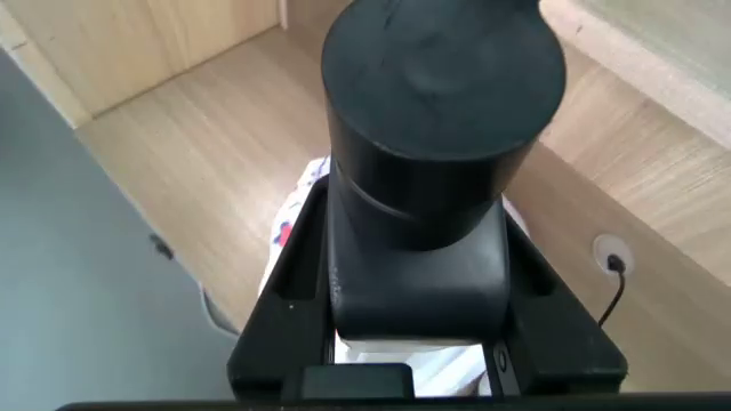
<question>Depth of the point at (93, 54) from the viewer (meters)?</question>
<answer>That's 0.414 meters.</answer>
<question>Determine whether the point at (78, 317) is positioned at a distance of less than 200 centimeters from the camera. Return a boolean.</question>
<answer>true</answer>
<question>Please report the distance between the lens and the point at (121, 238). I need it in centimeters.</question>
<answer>Maybe 107.1 centimeters.</answer>
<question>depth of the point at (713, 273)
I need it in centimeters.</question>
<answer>I'd say 46.5 centimeters.</answer>
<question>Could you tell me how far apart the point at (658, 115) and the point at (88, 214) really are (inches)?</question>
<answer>Just about 52.2 inches.</answer>
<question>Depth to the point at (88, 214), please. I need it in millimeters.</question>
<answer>1085 millimeters or so.</answer>
